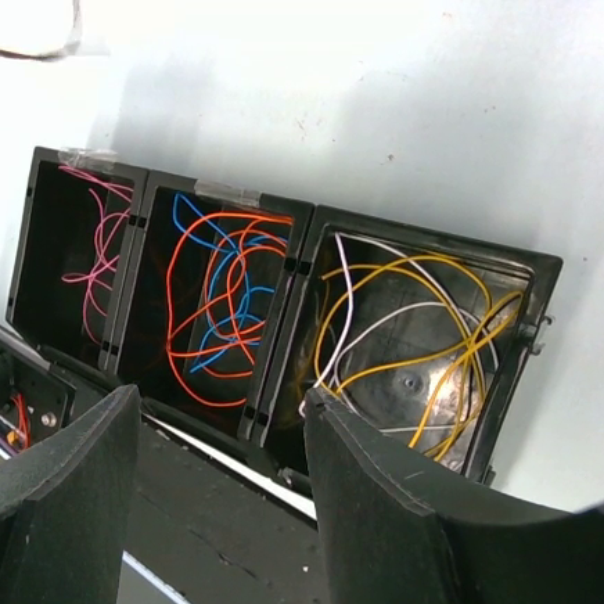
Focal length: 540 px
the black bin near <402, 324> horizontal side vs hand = right
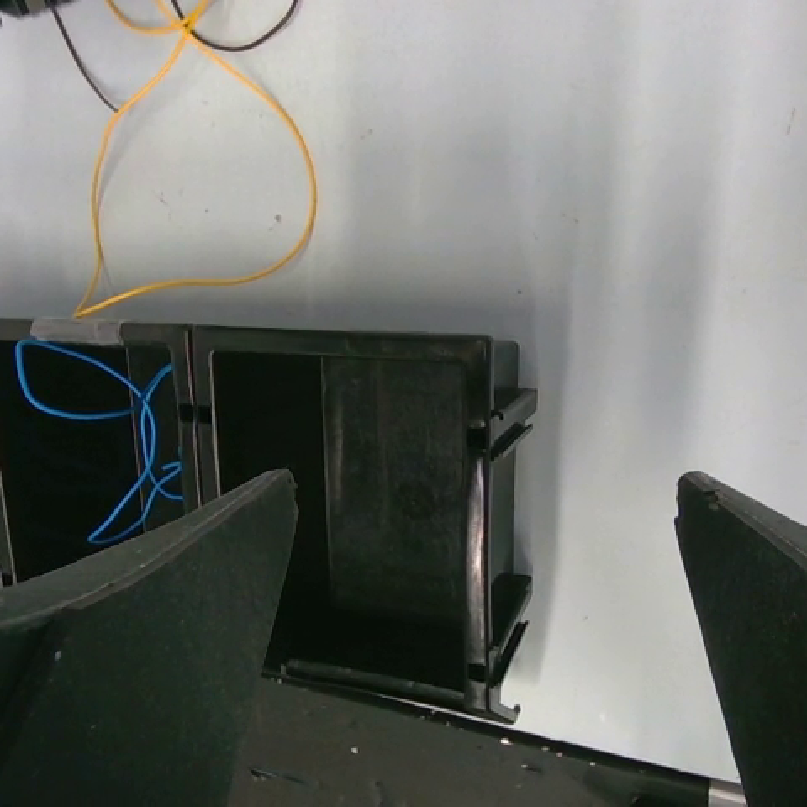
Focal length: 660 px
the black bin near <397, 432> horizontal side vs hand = left
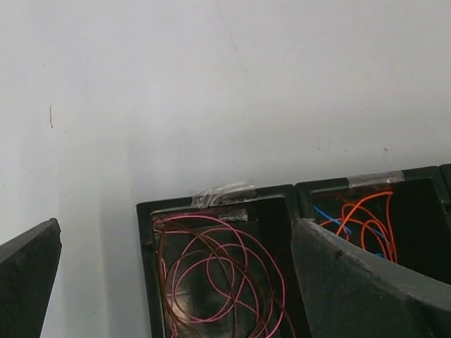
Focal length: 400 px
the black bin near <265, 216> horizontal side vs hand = right
